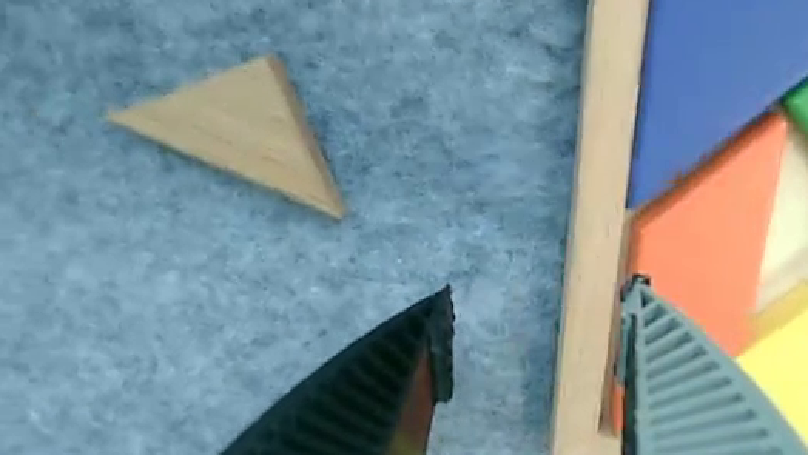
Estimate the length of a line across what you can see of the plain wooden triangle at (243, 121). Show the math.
Physical size ≈ 2.4 cm
Edges: (223, 170), (272, 56)
Size in the image = sqrt((272 - 223)^2 + (170 - 56)^2) = 124 px
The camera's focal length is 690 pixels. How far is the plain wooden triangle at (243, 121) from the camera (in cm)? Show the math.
Depth = focal length * physical size / size in the image = 690 * 2.4 / 124 = 13.4 cm
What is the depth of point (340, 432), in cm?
9.4
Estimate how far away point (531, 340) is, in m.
0.16
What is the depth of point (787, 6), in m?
0.12
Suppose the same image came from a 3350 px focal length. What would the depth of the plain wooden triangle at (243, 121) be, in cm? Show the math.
Depth = focal length * physical size / size in the image = 3350 * 2.4 / 124 = 64.8 cm
